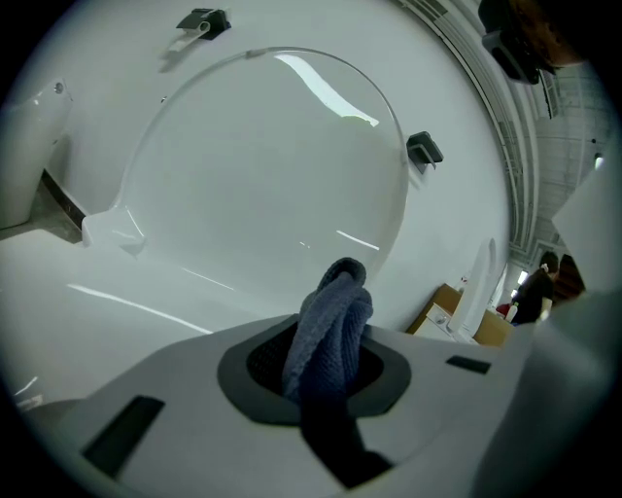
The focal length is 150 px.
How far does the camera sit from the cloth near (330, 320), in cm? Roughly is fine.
7 centimeters
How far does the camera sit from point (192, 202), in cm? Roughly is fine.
12 centimeters
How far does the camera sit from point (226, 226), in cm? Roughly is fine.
13 centimeters
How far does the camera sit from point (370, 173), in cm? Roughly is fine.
18 centimeters
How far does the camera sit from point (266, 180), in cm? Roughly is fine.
14 centimeters
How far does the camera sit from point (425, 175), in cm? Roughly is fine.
57 centimeters
